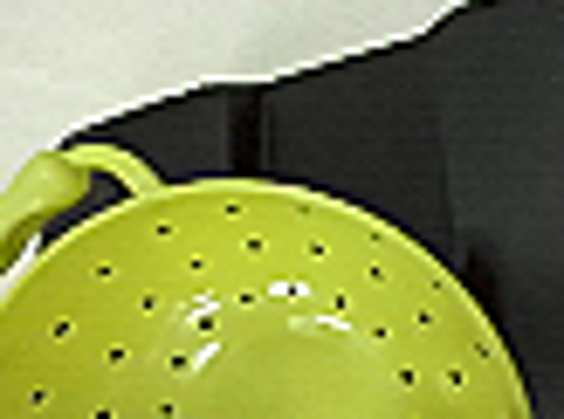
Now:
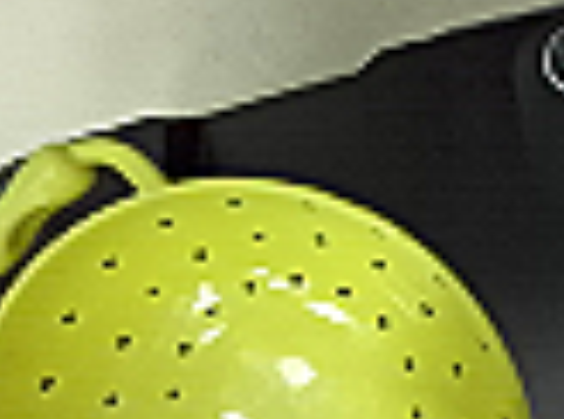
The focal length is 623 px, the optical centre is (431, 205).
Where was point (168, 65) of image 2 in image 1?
[219, 41]
